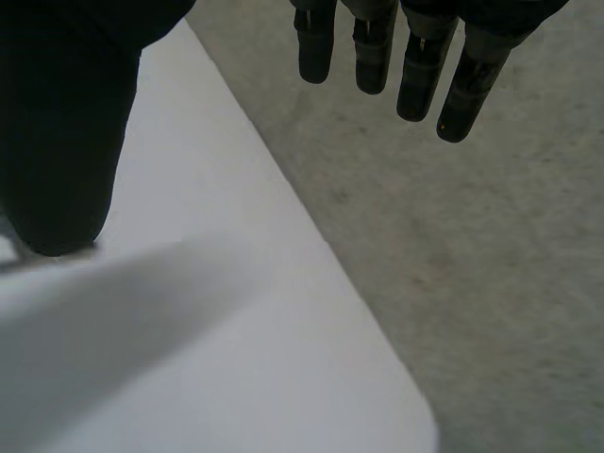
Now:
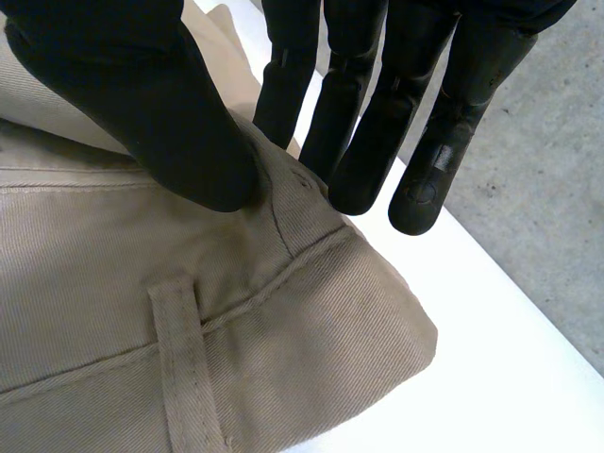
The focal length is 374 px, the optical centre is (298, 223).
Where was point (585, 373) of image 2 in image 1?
[385, 357]
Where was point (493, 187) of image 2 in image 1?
[343, 194]
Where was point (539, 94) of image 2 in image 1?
[387, 122]
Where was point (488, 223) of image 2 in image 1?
[335, 224]
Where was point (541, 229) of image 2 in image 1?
[374, 236]
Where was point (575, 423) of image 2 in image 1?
[353, 393]
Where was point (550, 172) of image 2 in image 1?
[387, 189]
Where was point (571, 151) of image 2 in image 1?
[403, 174]
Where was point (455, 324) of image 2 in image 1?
[265, 304]
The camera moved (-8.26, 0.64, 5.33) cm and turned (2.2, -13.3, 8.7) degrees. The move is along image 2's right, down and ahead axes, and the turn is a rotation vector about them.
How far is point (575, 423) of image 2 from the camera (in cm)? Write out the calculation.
Same point in image 1: (353, 393)
Lens distortion: small
Corrected for the turn = (353, 393) rotated by (-2.2, 13.3, -8.7) degrees = (478, 406)
Parallax in x = 478 − 575 = -97 px
Pixels from centre = 478 − 298 = 180 px
Depth = (focal length × move right − pixels from centre × move ahead) / parallax = (374 × (-8.26) − 180 × 5.33) / (-97) = (-3089.24 − 959.4) / (-97) = -4048.64 / (-97) = 41.7 cm
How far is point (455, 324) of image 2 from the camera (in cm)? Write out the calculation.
Same point in image 1: (265, 304)
Lens distortion: small
Corrected for the turn = (265, 304) rotated by (-2.2, 13.3, -8.7) degrees = (366, 318)
Parallax in x = 366 − 455 = -89 px
Pixels from centre = 366 − 298 = 68 px
Depth = (focal length × move right − pixels from centre × move ahead) / parallax = (374 × (-8.26) − 68 × 5.33) / (-89) = (-3089.24 − 362.44) / (-89) = -3451.68 / (-89) = 38.8 cm
